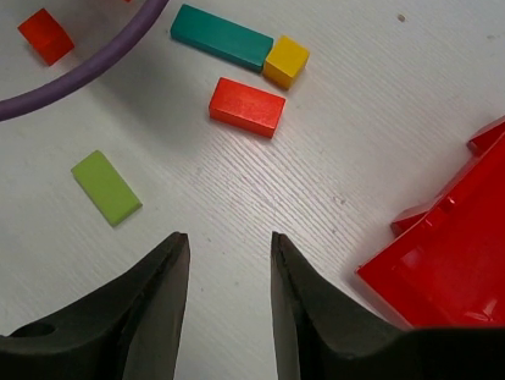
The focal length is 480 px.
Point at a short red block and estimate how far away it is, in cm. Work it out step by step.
Position in the image: (247, 108)
Opposite edges: (212, 96), (279, 119)
Size in the image = sqrt((279 - 212)^2 + (119 - 96)^2) = 71 px
Physical size: about 5.0 cm
Depth = focal length * physical size / size in the image = 480 * 5.0 / 71 = 33.8 cm
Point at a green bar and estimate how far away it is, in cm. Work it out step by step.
Position in the image: (198, 28)
Opposite edges: (175, 20), (266, 56)
Size in the image = sqrt((266 - 175)^2 + (56 - 20)^2) = 98 px
Physical size: about 7.4 cm
Depth = focal length * physical size / size in the image = 480 * 7.4 / 98 = 36.2 cm
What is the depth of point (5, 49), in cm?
36.3
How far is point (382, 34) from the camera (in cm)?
37.7
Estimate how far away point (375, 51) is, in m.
0.374
